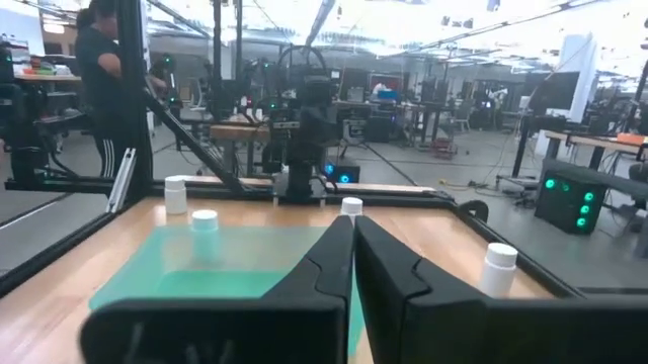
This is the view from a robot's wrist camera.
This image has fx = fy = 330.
Horizontal alignment with the cap at 502,253 requires moving which way, left or right?
=> right
How far the fingers are from the bottle at 498,273? [centimetres]
=> 40.6 cm
The cap at 502,253 — how far ahead of the fingertips along the approach axis? [centimetres]
=> 28.0 cm
